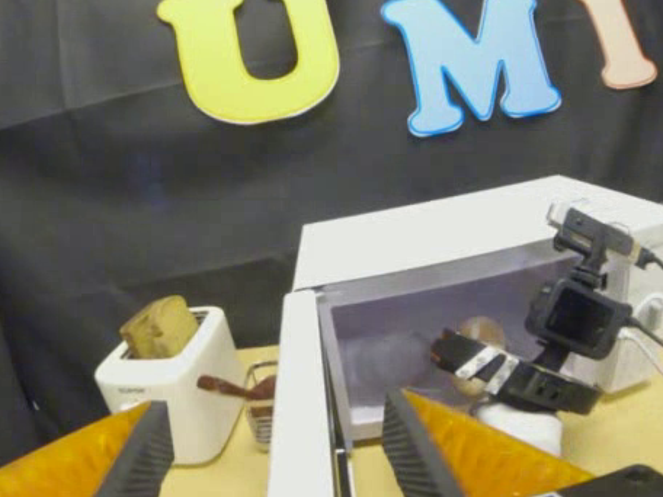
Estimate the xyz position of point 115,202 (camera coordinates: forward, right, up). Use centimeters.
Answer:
(80.2, -40.4, 9.1)

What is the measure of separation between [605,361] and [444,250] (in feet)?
0.922

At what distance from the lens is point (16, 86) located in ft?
2.358

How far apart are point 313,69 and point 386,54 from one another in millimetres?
151

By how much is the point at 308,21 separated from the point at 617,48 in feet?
2.457

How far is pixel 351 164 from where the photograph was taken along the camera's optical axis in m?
0.865

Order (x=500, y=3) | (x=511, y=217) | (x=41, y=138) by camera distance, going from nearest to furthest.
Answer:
(x=511, y=217) → (x=41, y=138) → (x=500, y=3)

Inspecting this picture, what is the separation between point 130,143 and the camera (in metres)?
0.783

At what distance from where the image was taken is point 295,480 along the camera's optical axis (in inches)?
7.69

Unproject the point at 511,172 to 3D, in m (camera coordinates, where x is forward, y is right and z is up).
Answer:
(0.910, 0.379, 0.169)

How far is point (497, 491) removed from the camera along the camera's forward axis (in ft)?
0.300

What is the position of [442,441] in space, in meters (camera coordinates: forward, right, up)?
(0.120, 0.033, -0.062)

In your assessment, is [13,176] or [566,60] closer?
[13,176]

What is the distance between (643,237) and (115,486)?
0.510m

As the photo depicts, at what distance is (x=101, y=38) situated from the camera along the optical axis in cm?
74.5

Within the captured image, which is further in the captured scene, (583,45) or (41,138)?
(583,45)

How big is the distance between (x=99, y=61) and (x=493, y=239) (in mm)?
783

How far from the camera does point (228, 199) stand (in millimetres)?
835

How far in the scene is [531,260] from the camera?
0.452m

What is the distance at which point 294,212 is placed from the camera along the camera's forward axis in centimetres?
86.0

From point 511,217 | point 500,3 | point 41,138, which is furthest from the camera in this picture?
point 500,3

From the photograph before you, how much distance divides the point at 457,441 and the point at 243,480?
49.4 centimetres
